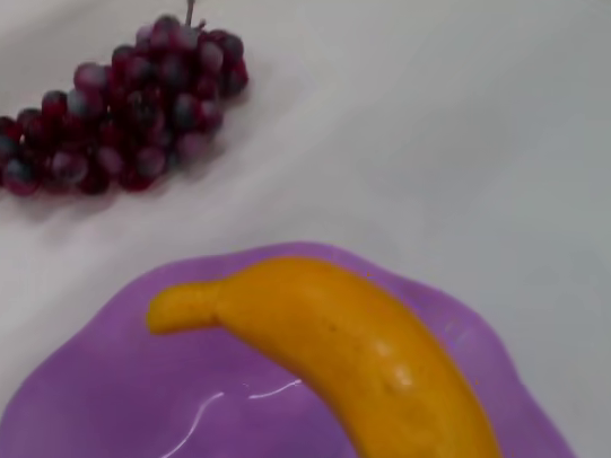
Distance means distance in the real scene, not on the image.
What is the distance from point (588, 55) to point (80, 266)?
1.156ft

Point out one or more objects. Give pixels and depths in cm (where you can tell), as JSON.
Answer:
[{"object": "plate", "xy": [103, 404], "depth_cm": 29.7}, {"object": "banana", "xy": [363, 363]}]

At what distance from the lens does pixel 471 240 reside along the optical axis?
37.6 centimetres

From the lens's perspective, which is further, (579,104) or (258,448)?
(579,104)

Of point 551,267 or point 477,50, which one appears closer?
point 551,267

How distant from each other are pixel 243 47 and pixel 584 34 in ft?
0.77

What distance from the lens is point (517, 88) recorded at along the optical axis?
0.45 meters

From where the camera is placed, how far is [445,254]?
37.1cm

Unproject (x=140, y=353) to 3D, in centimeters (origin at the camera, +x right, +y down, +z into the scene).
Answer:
(-7.3, 5.5, 30.4)

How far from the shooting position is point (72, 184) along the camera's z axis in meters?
0.38

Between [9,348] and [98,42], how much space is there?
0.783 ft

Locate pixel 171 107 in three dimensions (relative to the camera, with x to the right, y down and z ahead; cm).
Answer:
(-7.8, -7.0, 39.6)

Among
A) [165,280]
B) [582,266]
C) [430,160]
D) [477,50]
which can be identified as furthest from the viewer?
[477,50]

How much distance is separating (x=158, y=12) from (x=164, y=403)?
310 millimetres

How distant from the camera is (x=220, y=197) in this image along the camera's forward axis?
40.0 cm

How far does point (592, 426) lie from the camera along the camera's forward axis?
0.31 metres

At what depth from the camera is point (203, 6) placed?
0.51 m

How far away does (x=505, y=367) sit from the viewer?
0.28 metres
